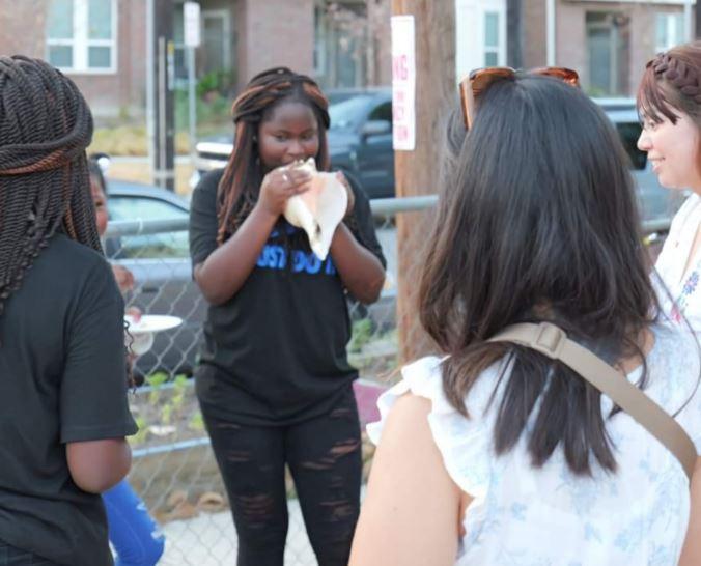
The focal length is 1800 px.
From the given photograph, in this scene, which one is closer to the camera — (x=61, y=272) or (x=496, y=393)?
(x=496, y=393)

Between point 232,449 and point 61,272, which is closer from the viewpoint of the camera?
point 61,272

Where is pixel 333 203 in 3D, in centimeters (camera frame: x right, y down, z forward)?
(-5, -23, 524)

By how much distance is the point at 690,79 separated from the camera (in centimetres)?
401

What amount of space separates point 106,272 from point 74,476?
38 cm

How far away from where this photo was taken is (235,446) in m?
5.17

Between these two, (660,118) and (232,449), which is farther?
(232,449)

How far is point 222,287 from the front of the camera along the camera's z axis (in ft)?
16.8

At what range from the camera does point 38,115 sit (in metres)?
3.29

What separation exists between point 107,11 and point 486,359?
4337cm

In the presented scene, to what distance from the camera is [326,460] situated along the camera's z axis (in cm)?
517

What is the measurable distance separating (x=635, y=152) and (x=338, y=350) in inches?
663

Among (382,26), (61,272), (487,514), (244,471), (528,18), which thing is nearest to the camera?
(487,514)

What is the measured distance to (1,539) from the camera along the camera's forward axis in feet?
10.4

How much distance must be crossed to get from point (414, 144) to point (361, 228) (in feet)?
5.30

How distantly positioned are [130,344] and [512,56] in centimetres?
2983

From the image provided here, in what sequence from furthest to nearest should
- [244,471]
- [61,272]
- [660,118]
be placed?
1. [244,471]
2. [660,118]
3. [61,272]

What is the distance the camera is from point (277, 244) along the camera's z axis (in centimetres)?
524

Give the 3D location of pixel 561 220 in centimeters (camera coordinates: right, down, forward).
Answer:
(29, -9, 246)

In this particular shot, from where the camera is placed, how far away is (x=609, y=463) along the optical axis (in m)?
2.37

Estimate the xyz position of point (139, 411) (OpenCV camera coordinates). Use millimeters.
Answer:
(-1018, 618, 8672)

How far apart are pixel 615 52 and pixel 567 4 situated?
3.19 m

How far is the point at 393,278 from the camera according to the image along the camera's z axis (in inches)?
404
